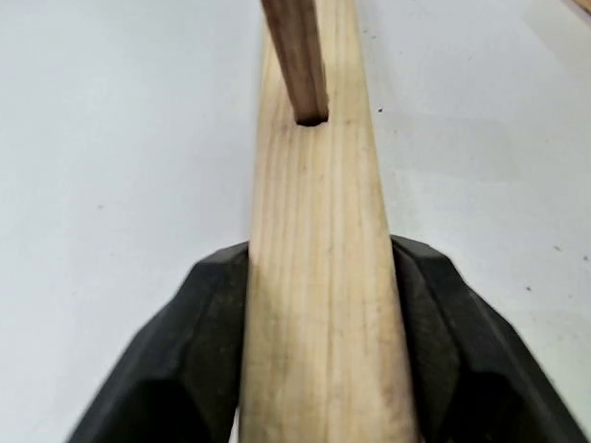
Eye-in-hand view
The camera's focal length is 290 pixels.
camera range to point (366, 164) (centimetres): 9
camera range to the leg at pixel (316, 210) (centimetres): 9
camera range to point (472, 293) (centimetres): 6
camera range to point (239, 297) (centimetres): 7
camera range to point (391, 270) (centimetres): 8
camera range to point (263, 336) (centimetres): 7
